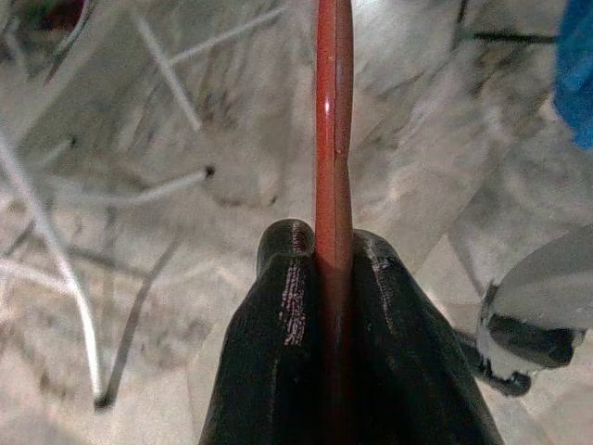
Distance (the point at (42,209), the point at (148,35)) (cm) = 53.3
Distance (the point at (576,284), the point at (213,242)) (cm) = 72.9
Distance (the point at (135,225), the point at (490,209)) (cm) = 84.8
